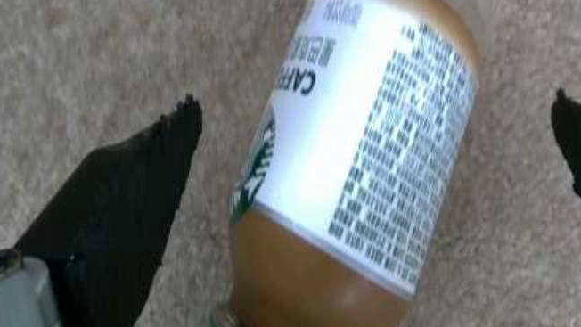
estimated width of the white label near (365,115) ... 0.048 meters
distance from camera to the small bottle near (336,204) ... 0.097 meters
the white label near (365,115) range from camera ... 0.099 meters
